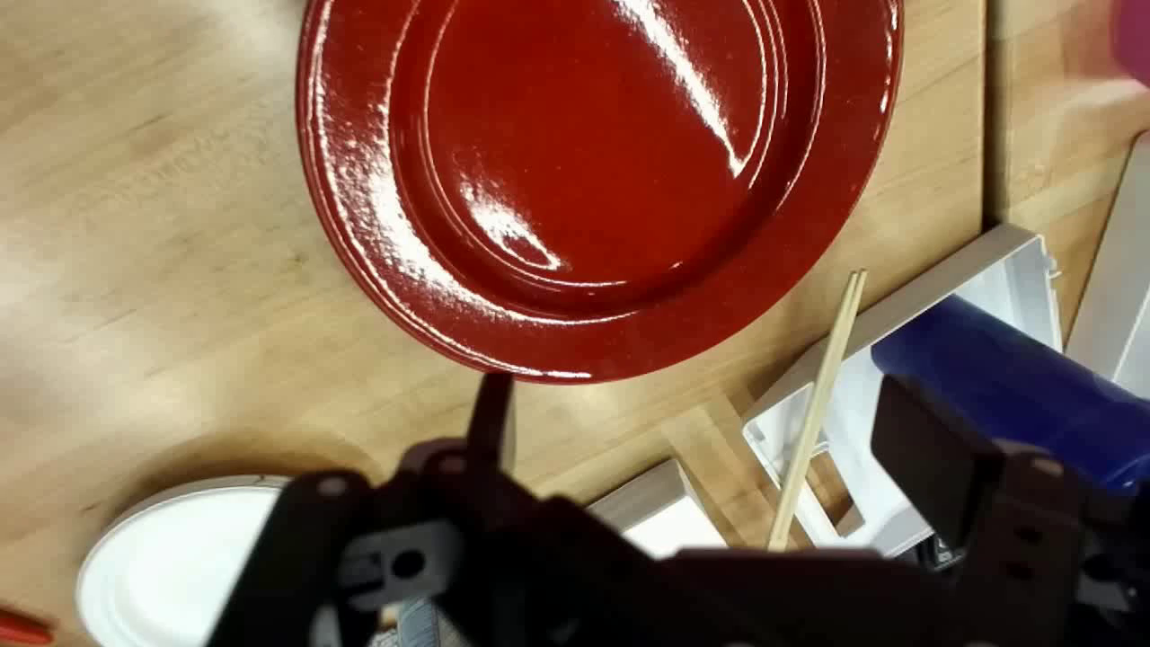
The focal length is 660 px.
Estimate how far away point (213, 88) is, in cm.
25.1
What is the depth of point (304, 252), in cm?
29.4
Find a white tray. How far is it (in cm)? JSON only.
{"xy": [908, 314], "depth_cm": 38.2}
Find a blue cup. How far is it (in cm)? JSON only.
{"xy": [1014, 378], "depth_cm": 33.5}
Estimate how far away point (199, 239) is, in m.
0.280
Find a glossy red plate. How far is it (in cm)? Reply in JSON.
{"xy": [592, 134], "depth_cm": 29.6}
